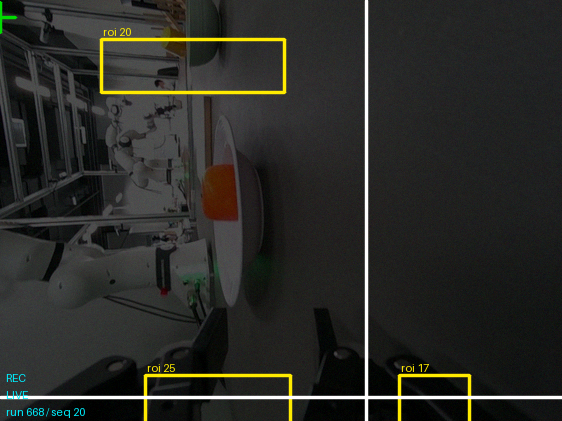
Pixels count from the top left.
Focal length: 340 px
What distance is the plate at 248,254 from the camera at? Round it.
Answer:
13 in
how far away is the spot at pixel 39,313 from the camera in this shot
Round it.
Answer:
42 in
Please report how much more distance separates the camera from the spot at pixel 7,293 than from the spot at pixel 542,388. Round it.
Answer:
42 in
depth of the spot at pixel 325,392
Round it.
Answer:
4 in
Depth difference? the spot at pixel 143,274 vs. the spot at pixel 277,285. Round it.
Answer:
23 in
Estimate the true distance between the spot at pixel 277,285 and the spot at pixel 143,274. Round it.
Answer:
27 in
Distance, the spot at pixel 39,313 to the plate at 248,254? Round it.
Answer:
42 in
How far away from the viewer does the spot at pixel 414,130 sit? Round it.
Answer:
5 in
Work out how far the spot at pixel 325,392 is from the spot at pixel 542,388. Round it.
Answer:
2 in
